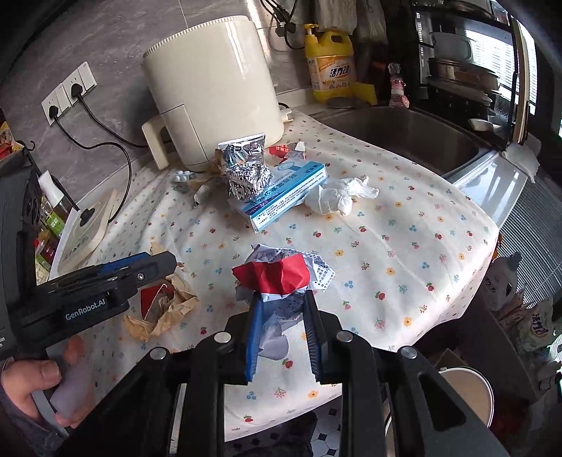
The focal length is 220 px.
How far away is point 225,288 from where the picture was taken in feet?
0.642

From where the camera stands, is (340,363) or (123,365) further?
(123,365)

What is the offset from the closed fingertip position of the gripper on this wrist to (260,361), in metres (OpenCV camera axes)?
(-0.016, 0.055, 0.016)

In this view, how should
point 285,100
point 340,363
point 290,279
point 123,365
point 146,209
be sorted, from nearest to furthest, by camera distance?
point 340,363 < point 290,279 < point 123,365 < point 146,209 < point 285,100

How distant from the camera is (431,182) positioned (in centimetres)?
21.5

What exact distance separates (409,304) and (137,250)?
32.6 cm

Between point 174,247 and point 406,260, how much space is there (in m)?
0.260

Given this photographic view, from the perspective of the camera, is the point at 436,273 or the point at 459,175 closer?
the point at 436,273

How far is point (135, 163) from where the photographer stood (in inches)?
17.99

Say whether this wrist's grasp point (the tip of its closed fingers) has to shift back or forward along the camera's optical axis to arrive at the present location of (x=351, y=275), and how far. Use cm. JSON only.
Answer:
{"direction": "forward", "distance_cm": 4.8}

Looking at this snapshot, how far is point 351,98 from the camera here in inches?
18.93

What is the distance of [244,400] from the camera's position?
126 millimetres

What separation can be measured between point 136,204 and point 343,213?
383 mm

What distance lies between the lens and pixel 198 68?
0.219m

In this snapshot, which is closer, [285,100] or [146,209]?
[146,209]

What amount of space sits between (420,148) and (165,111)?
58.5cm

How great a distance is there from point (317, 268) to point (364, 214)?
10.9 centimetres

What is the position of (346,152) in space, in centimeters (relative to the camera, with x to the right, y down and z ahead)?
(9.7, -13.0, 28.9)

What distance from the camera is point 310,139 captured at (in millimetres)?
347

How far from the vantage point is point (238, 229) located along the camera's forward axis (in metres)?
0.245

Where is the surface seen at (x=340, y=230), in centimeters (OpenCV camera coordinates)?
(6.0, -1.0, 21.1)

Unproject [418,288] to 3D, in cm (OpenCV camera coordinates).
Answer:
(11.5, 4.0, 15.1)

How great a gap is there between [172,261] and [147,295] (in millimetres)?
50

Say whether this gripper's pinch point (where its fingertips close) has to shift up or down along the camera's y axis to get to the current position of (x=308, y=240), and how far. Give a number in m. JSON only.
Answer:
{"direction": "up", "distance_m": 0.037}

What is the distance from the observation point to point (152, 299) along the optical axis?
16.6cm

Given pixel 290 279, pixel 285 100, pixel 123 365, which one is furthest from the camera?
pixel 285 100

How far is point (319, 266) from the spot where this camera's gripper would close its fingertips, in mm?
35
